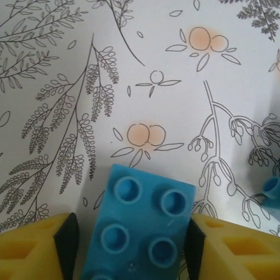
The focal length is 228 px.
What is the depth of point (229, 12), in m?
0.12
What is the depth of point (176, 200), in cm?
8.0
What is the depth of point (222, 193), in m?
0.10
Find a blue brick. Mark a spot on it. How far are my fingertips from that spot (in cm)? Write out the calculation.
Where the fingertips would meet: pixel (130, 223), depth ≈ 9.4 cm
Blue brick: pixel (138, 216), depth ≈ 7.7 cm
Ahead = object depth - fingertip depth = 7.7 - 9.4 = -1.7 cm
Right of the fingertips ≈ 0.3 cm
Down from the fingertips ≈ -0.8 cm
Distance = sqrt(ahead^2 + right^2 + down^2) = sqrt((-1.7)^2 + 0.3^2 + (-0.8)^2) = 1.9 cm
